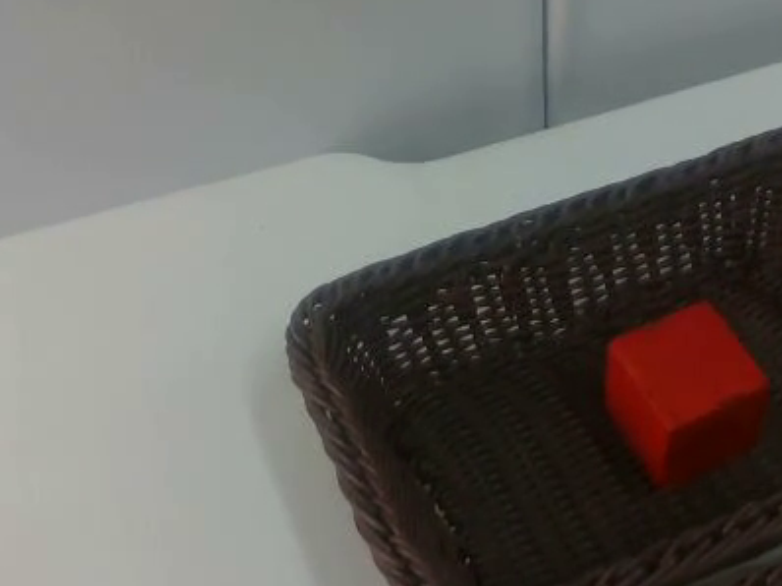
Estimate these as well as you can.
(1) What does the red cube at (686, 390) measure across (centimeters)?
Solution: About 6.3 cm.
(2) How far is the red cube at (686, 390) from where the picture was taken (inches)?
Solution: About 19.1 in.
